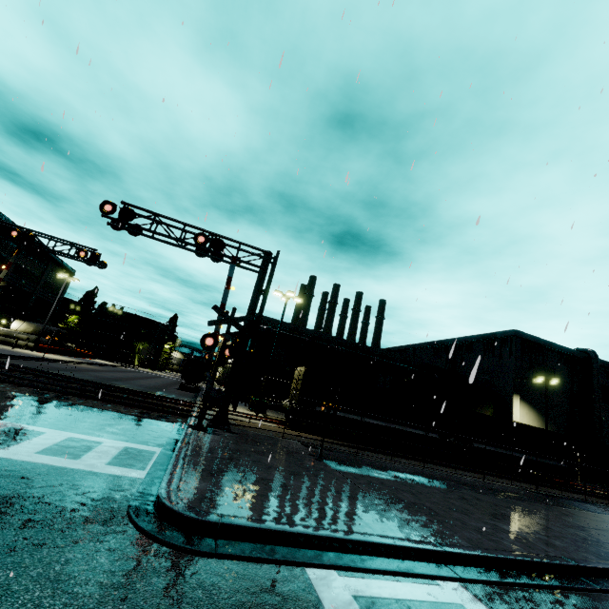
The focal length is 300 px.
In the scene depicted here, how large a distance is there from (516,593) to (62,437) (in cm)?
1059

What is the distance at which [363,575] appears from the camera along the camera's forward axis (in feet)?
15.7

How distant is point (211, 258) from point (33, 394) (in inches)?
369

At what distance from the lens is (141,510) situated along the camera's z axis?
501cm

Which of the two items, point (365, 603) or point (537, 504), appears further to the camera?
point (537, 504)

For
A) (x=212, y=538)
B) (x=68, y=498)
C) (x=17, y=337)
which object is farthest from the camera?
(x=17, y=337)

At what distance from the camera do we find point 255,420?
1995cm

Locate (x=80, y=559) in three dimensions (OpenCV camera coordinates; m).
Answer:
(-2.69, 3.05, 3.65)

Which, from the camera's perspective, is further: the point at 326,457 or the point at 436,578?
the point at 326,457

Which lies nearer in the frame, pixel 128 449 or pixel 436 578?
pixel 436 578

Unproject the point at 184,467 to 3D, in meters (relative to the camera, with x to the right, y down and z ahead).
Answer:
(-2.78, 3.77, 7.04)

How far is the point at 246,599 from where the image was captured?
11.9 ft

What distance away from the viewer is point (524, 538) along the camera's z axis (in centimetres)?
781

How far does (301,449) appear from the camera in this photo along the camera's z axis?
13.1 metres

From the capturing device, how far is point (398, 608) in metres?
4.14

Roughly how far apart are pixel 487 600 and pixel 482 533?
2990 mm

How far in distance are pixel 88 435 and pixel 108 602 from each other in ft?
23.3

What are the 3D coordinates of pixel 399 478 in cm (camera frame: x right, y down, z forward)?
(419, 769, 1348)

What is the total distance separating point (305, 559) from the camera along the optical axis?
15.5ft

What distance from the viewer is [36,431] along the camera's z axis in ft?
26.3

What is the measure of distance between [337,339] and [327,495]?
33630mm

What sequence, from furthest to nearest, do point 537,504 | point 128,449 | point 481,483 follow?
point 481,483 → point 537,504 → point 128,449

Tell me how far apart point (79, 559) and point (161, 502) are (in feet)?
4.77
